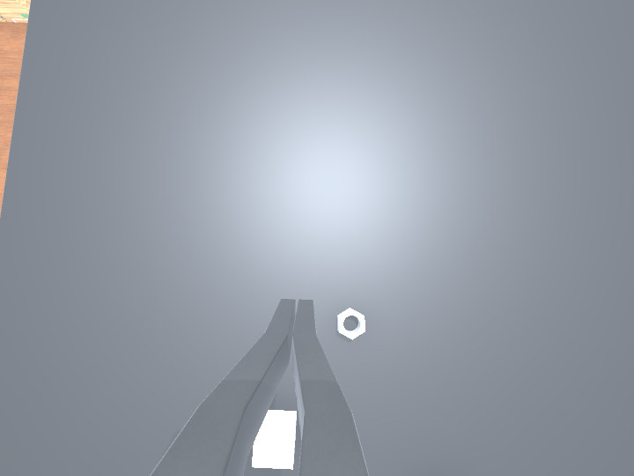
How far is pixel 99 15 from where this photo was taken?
0.293 meters

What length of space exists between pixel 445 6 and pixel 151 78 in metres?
0.257

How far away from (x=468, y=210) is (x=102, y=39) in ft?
1.088

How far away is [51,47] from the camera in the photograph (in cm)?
28.9

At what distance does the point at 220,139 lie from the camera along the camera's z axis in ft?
0.926

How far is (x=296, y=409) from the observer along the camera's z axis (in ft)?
0.844

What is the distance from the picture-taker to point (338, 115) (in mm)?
287

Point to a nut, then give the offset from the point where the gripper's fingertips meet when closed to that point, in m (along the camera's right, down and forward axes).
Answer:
(357, 330), offset (0.037, 0.040, 0.128)

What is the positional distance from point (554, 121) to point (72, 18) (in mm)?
411

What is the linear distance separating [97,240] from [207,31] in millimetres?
193

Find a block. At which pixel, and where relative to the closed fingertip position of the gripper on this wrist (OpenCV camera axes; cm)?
(276, 441), offset (-1.9, 10.5, 10.1)

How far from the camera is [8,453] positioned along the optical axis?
9.81 inches

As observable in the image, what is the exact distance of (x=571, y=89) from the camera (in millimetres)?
295

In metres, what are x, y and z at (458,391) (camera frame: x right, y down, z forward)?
(0.106, 0.115, 0.262)

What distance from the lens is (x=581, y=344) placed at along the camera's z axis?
0.268m

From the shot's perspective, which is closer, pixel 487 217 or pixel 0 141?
pixel 487 217

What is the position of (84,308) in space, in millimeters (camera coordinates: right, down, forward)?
(-175, 53, 263)

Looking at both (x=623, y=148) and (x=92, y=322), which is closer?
(x=92, y=322)

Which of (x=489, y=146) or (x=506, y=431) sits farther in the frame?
(x=489, y=146)
